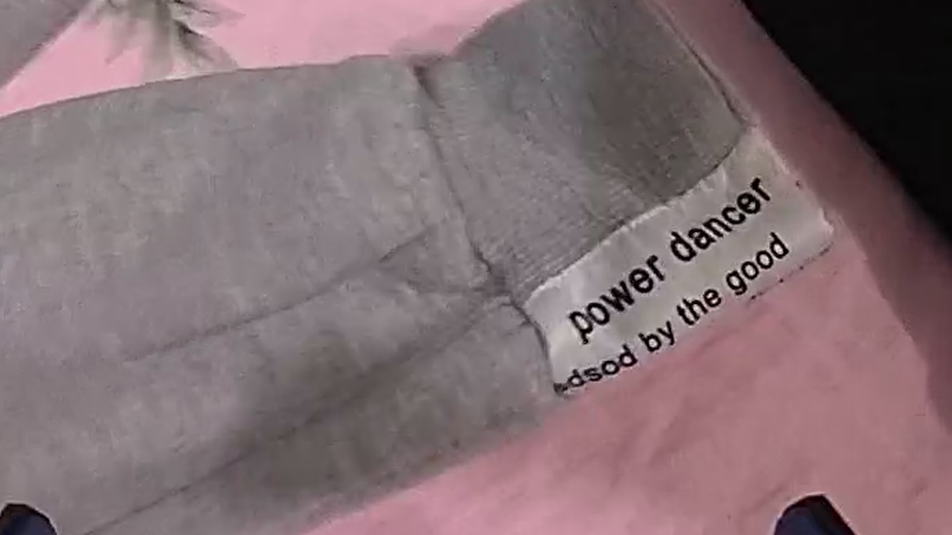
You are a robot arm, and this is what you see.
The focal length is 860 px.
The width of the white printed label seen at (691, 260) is 2.8 centimeters.
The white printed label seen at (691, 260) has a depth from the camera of 18.4 centimeters.
